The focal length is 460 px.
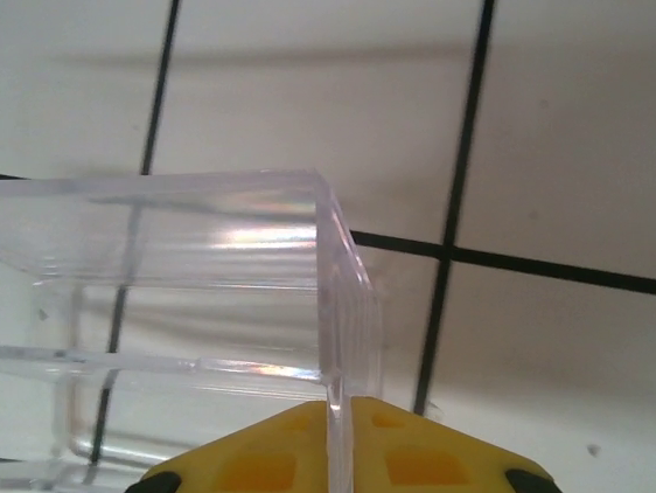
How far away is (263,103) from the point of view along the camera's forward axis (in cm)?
14.3

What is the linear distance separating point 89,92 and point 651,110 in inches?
6.75

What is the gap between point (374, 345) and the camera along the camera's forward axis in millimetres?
130

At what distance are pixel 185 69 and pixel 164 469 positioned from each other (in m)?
0.13

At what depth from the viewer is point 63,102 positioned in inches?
6.40

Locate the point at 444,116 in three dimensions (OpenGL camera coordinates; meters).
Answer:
(0.032, 0.036, -0.129)

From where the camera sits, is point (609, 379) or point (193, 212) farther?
point (193, 212)

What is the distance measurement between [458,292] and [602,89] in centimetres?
6.4

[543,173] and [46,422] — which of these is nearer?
[543,173]

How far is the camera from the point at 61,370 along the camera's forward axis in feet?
0.51

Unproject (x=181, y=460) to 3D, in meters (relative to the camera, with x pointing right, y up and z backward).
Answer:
(-0.021, -0.031, -0.067)

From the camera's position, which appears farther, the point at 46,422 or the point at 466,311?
the point at 46,422

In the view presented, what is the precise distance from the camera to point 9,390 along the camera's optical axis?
0.531ft

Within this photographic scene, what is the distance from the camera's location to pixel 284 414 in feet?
0.27

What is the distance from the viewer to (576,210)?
0.389 ft

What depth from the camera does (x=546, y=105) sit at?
12.2cm

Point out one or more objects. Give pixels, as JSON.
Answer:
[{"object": "clear box", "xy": [179, 262]}]

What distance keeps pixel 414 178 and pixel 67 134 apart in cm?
12.2
